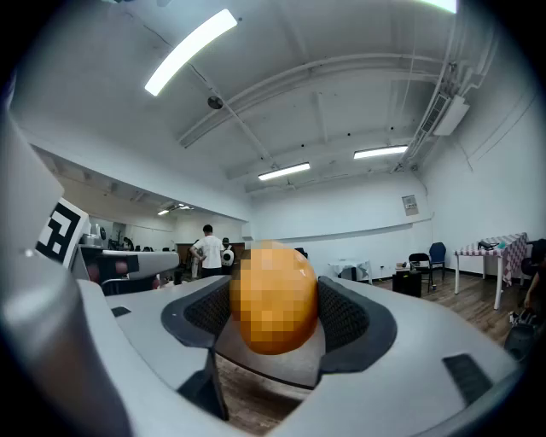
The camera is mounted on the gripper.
Range to pixel column 165, row 187? Measure in cm.
223
How do pixel column 344, row 151 and pixel column 296, row 119 compare, which is closer to the camera?
pixel column 296, row 119
distance from pixel column 181, row 217 to pixel column 370, row 279? Measure in cm.
983
Estimate how far from the lens pixel column 181, row 217 is. Measure in cm.
743
Tell me how far into the scene pixel column 239, row 109 sits, measured from the camera. Measure in cm.
193
Check whether the distance from the camera to pixel column 370, row 279 is below 400 cm.
Yes
Tell me if pixel column 208, row 197 is beyond 500 cm from the camera.
No
